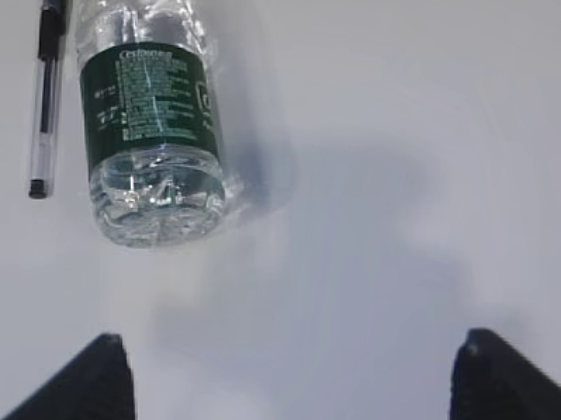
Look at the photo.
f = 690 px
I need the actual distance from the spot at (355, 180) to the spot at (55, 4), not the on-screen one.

20.6 centimeters

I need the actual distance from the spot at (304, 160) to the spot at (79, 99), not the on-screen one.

13.6 centimeters

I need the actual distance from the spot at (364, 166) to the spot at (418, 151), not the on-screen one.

2.7 centimeters

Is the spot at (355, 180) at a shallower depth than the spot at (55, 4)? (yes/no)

Yes

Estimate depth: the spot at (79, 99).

38.6 centimeters

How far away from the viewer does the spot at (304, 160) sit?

34.3 centimeters

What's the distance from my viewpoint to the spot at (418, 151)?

33.0 centimeters

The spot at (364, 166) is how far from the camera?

33.4 centimeters

